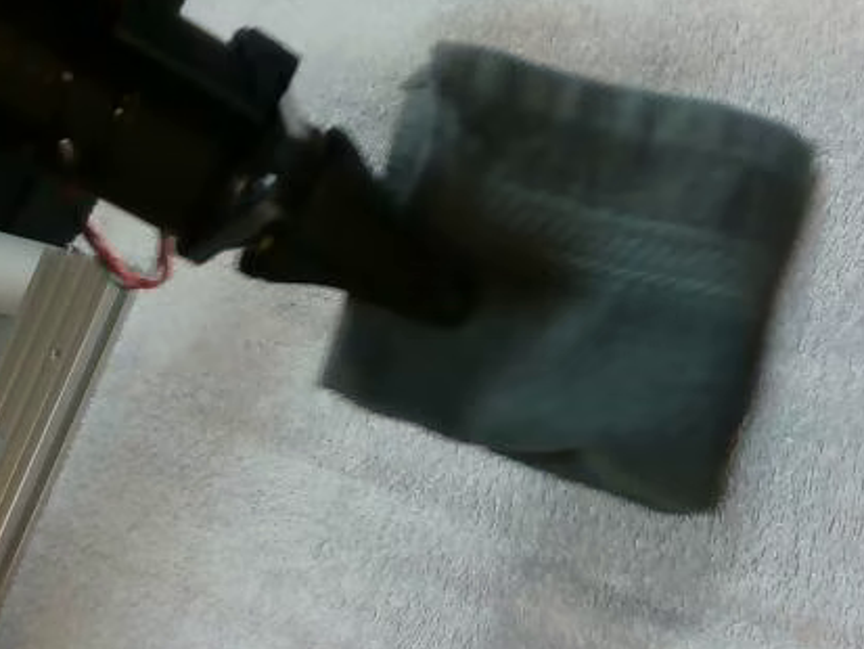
The camera is separated from the cloth located at (622, 220) by 484 mm.
The estimated width of the cloth located at (622, 220) is 128 mm.
